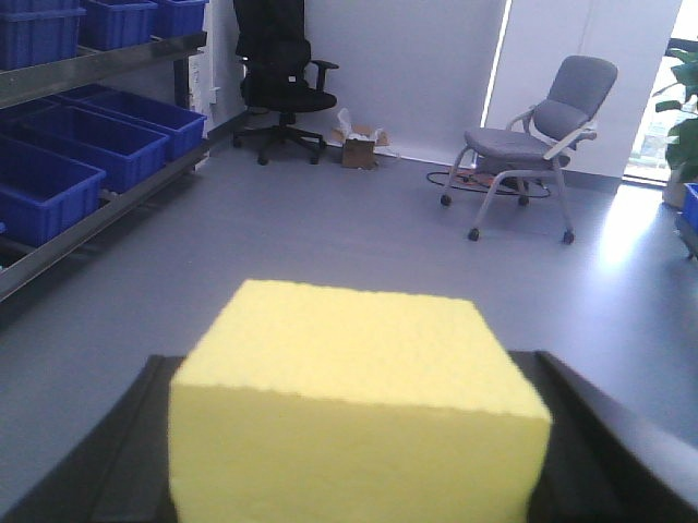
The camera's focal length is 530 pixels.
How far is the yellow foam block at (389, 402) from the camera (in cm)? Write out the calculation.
Physical span ≈ 5.4 cm
Edges: (170, 402), (541, 402)
Span in pixels = 541 - 170 = 371 px
Depth = focal length · physical span / span in pixels = 530 · 5.4 / 371 = 7.7 cm
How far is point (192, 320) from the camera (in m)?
1.778
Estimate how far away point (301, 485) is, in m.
0.079
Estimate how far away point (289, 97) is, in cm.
316.5
